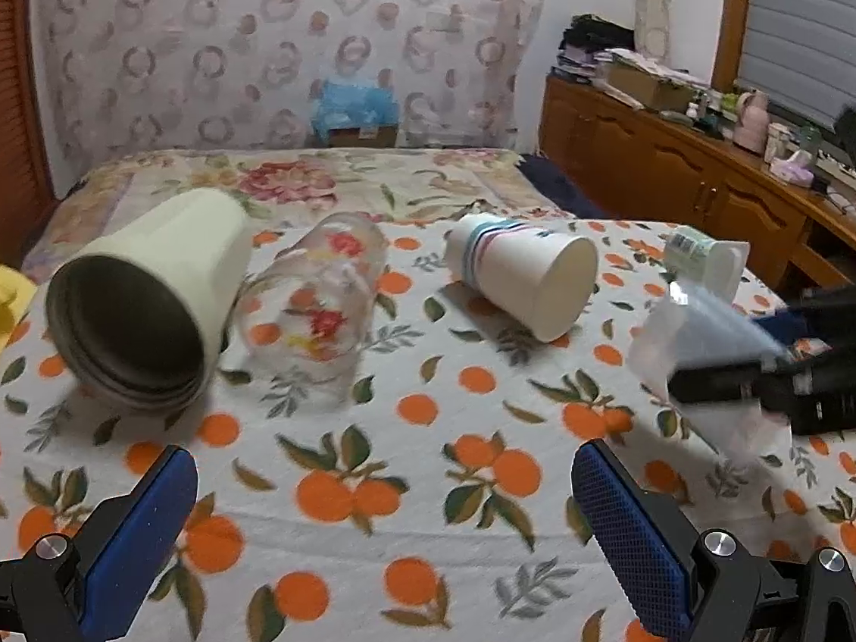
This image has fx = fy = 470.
Q: Is the cream tumbler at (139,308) closer to the image's left edge than to its right edge?
[A] no
[B] yes
A: [B]
Q: In image coordinates where x increases rightward, what sign, positive or negative, does the horizontal displacement from the cream tumbler to the paper cup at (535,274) have?
[A] negative
[B] positive
A: [B]
